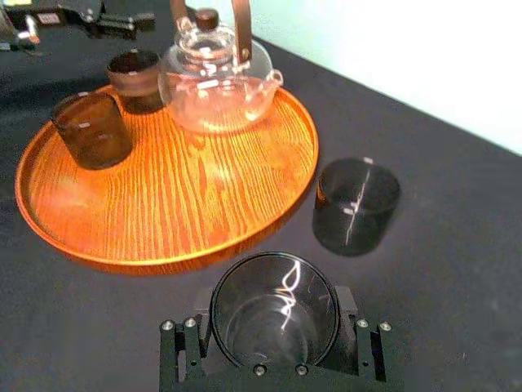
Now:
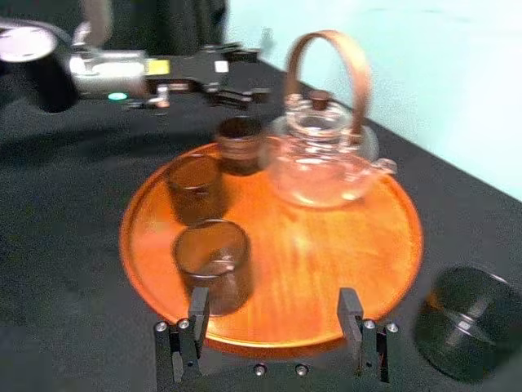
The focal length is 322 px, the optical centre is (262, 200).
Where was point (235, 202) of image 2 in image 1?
[141, 139]
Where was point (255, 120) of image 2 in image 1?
[151, 52]
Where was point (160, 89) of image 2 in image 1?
[27, 24]
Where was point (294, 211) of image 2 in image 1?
[201, 140]
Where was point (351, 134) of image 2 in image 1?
[239, 49]
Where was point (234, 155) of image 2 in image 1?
[132, 92]
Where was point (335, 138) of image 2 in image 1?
[228, 58]
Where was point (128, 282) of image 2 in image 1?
[33, 233]
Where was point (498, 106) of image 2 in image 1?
[381, 13]
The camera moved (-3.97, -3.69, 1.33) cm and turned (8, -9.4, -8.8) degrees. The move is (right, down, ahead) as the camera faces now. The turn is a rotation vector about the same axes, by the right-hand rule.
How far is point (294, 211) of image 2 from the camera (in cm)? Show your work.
In image 1: (201, 140)
Lens distortion: small
Corrected for the turn = (201, 140) rotated by (-8, 9.4, 8.8) degrees = (261, 182)
Parallax in x = 261 − 294 = -33 px
Pixels from centre = 261 − 262 = -1 px
Depth = (focal length × move right − pixels from centre × move ahead) ÷ parallax = (322 × (-3.97) − (-1) × 1.33) ÷ (-33) = (-1278.34 − (-1.33)) ÷ (-33) = -1277.01 ÷ (-33) = 38.7 cm
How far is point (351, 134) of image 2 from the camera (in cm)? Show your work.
In image 1: (239, 49)
Lens distortion: small
Corrected for the turn = (239, 49) rotated by (-8, 9.4, 8.8) degrees = (311, 102)
Parallax in x = 311 − 351 = -40 px
Pixels from centre = 311 − 262 = 49 px
Depth = (focal length × move right − pixels from centre × move ahead) ÷ parallax = (322 × (-3.97) − 49 × 1.33) ÷ (-40) = (-1278.34 − 65.17) ÷ (-40) = -1343.51 ÷ (-40) = 33.6 cm
